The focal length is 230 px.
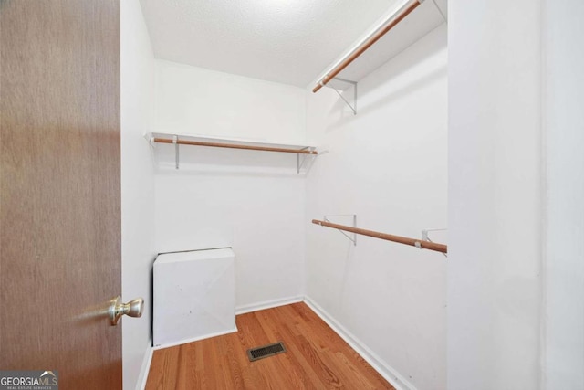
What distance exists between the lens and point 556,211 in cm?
43

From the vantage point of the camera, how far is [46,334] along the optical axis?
34 centimetres

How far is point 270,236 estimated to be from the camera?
2518 millimetres

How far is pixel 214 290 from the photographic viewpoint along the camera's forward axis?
204cm

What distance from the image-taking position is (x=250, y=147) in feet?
6.93

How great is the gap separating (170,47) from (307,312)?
2791 mm

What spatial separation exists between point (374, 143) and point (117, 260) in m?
1.62

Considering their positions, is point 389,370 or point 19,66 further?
point 389,370

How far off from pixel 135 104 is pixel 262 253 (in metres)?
1.74

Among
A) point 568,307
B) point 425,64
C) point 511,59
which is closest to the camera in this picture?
point 568,307

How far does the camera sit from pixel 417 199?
1373mm

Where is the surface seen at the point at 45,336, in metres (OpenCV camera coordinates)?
(-0.36, 0.21, 0.33)

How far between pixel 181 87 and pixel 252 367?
96.9 inches

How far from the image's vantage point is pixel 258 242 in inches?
97.1

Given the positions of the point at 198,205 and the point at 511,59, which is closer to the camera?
the point at 511,59

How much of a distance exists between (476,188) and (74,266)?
0.91 m

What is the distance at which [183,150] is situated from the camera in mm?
2170

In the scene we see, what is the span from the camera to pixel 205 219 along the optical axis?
2258mm

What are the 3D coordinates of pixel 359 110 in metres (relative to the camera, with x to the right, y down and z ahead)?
(0.55, -0.69, 1.84)

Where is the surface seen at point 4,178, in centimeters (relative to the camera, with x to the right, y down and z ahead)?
(-34, -2, 26)

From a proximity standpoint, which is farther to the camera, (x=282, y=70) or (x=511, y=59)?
(x=282, y=70)

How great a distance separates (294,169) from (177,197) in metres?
1.25

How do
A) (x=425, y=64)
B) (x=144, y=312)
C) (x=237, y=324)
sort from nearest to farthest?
(x=425, y=64) → (x=144, y=312) → (x=237, y=324)
